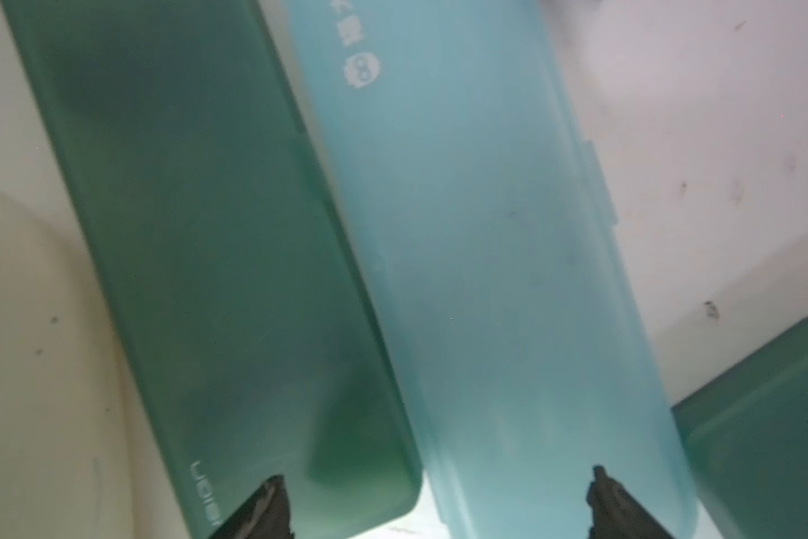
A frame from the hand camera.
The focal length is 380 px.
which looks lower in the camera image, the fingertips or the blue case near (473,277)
the fingertips
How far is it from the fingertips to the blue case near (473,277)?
5.7 cm
